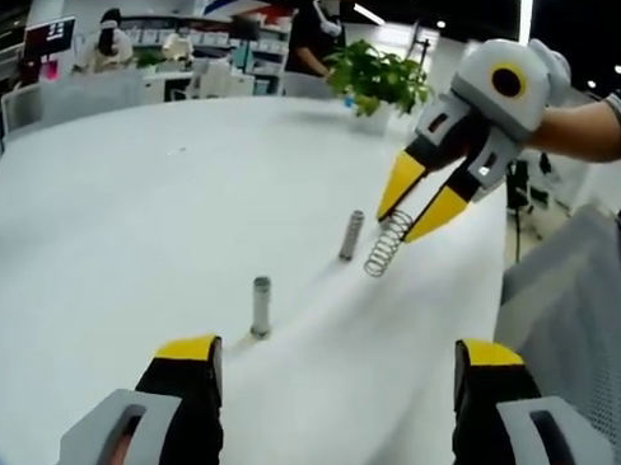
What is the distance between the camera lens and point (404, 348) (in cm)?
20.3

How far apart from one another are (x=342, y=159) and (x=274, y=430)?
53.0cm

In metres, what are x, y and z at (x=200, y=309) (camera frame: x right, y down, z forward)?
(-0.093, 0.065, 0.207)

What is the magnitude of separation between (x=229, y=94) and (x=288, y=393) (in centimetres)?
303.4

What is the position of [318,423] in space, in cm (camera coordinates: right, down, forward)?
(0.1, 12.6, 14.5)

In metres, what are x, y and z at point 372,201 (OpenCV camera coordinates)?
(0.099, -0.050, 0.424)

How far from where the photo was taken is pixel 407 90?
2.537ft

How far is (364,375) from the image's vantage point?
0.181m

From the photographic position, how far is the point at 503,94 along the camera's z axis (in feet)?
0.456

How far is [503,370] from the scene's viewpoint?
6.8 cm

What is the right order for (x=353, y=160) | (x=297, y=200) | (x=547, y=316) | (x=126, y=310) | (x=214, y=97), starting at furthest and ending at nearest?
1. (x=214, y=97)
2. (x=353, y=160)
3. (x=297, y=200)
4. (x=547, y=316)
5. (x=126, y=310)

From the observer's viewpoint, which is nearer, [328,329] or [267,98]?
[328,329]

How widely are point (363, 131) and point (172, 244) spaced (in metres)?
0.779

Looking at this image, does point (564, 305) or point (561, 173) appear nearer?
point (564, 305)

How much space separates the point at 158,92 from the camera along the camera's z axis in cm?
208.2

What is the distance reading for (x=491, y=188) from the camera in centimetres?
16.2

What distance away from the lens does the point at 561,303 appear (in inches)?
7.90

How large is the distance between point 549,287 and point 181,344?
378 millimetres

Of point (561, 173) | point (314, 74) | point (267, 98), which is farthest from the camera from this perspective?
point (561, 173)

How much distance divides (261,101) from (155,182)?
0.920 meters

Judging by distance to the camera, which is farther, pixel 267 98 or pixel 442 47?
pixel 442 47

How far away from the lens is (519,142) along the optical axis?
16.2 centimetres
